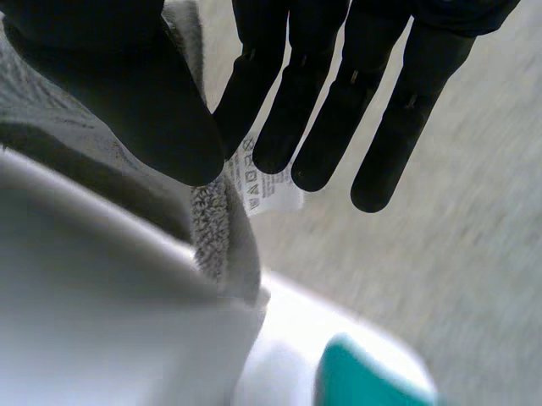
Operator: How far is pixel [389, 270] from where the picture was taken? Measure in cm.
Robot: Looks like 52.9cm.
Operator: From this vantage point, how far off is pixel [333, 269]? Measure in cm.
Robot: I'd say 55.0cm.
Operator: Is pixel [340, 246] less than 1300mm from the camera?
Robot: yep
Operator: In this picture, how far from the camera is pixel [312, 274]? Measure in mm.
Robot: Maybe 558mm.
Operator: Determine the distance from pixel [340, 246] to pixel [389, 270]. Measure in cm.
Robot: Straight line: 8.5cm.
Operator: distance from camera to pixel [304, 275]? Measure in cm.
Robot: Roughly 56.0cm.
